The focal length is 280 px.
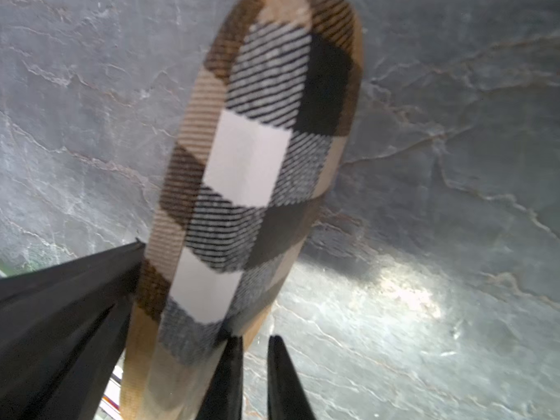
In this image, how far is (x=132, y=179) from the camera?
0.445ft

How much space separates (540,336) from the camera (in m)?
0.108

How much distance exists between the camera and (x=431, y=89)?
0.093 meters

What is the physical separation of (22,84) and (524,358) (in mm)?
259

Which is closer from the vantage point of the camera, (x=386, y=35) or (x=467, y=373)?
(x=386, y=35)

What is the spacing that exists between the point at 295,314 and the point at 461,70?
0.107 metres

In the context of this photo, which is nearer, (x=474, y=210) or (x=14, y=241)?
(x=474, y=210)

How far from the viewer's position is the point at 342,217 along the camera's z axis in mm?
113

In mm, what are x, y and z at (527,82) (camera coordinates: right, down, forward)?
(71, -35, 87)

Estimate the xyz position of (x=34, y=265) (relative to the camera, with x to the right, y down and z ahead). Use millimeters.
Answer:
(-178, 37, 183)

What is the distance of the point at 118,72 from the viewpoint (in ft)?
0.392

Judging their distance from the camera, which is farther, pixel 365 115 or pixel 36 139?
pixel 36 139

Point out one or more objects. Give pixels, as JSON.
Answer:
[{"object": "plaid glasses case", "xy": [249, 161]}]

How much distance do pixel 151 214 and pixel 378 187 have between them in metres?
0.109

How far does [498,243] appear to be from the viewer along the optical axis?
0.102 meters

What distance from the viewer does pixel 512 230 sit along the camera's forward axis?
0.327ft

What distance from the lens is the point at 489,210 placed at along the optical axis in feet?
0.327

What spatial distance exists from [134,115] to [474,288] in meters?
0.155
